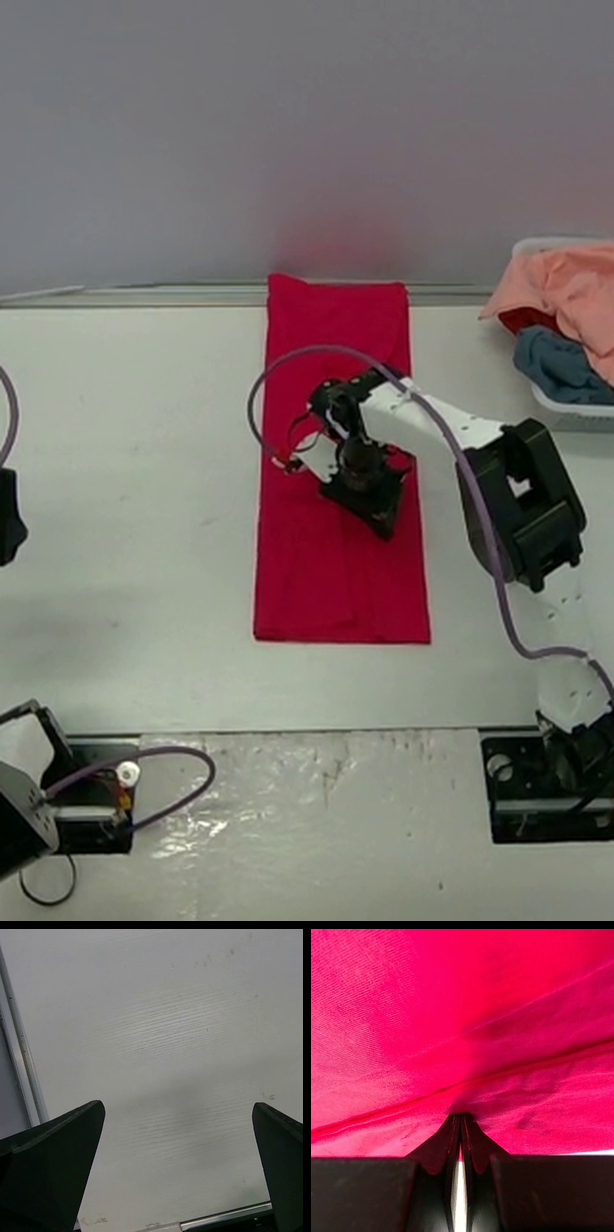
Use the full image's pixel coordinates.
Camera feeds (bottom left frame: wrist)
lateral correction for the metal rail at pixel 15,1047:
left
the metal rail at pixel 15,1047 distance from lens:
32.8 cm
